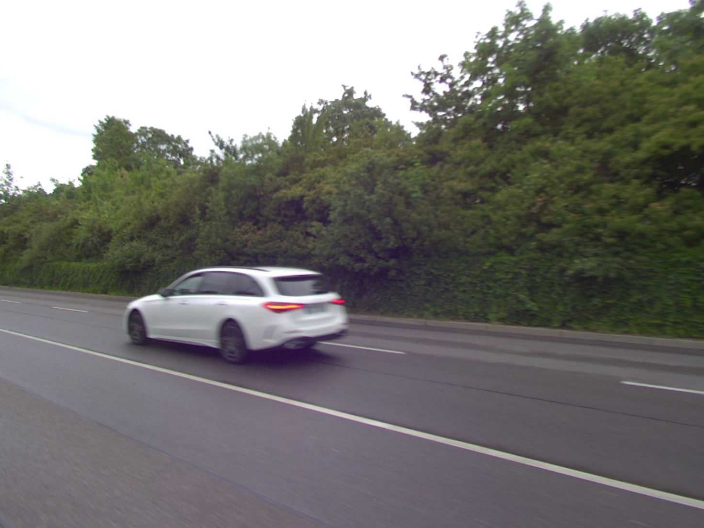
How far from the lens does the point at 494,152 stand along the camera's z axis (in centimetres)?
1356

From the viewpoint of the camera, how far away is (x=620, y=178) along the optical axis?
35.5 feet

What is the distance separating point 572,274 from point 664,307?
1627mm

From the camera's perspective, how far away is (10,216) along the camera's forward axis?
109 ft

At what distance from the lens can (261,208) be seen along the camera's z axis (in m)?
17.3

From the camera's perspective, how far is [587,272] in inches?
395

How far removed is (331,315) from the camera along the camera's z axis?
6.11 m

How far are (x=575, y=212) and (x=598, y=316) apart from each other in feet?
6.72

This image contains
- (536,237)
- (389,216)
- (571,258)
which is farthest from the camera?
(389,216)

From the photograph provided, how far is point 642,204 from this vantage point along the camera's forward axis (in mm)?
10072

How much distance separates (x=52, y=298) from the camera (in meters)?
21.2

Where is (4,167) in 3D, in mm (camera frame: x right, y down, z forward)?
(-29631, -8005, 38580)

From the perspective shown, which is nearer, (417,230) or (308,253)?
(417,230)

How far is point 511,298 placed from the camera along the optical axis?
10897 mm

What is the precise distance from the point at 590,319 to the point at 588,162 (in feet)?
10.8

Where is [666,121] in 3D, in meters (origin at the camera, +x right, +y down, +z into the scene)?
(6.24, -2.77, 10.13)

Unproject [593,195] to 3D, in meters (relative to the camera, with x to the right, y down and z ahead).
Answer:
(5.18, -1.45, 10.84)

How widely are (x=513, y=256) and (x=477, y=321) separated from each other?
1.62 meters

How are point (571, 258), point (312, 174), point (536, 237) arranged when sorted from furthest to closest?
point (312, 174) → point (536, 237) → point (571, 258)

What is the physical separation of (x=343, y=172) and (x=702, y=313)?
32.4ft

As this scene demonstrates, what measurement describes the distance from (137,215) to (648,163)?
1847 centimetres

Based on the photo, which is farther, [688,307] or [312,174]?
[312,174]
